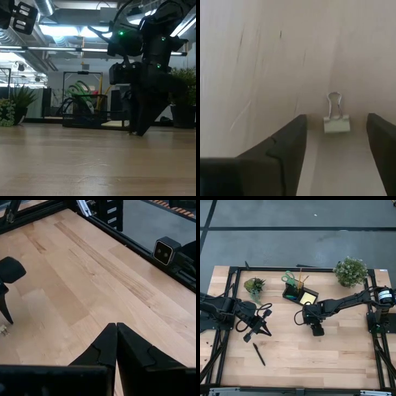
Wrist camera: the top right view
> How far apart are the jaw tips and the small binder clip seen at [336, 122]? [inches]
0.3 in
